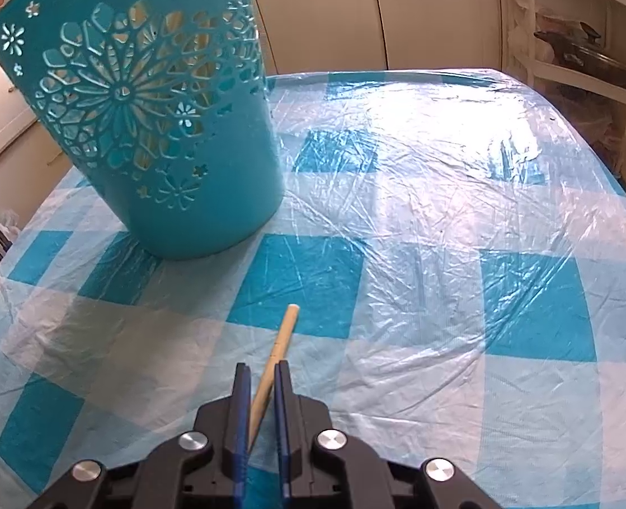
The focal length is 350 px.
What's the range from the camera to the point at <528, 155>?

20 centimeters.

How far is the point at <226, 405> from me, looking through this camera?

9 centimeters.

Which is at less depth: the point at <295, 48> or the point at <67, 414>?

The point at <67, 414>.

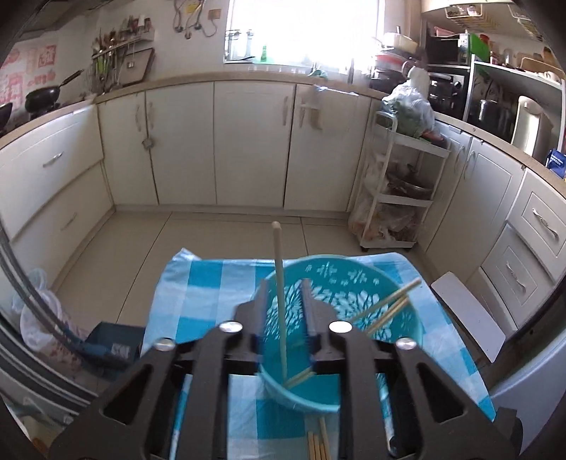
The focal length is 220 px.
What's the range from the camera to the point at <349, 200>?

118 centimeters.

How far is the point at <127, 97> from me, looking through this camera?

74 centimeters.

Which is at less depth: the point at <394, 266> or the point at <355, 238>?

The point at <394, 266>.

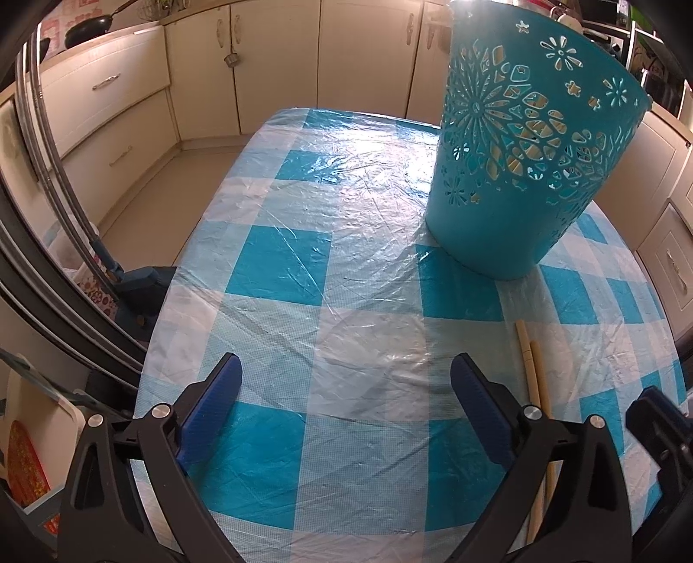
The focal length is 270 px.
What's the range from the camera to the point at <189, 251>?

16 centimeters.

How far is the point at <246, 266> from me, looking through this camera?

15 centimeters.

Which is at less depth: the point at <226, 71> or the point at <265, 497>?

The point at <265, 497>.

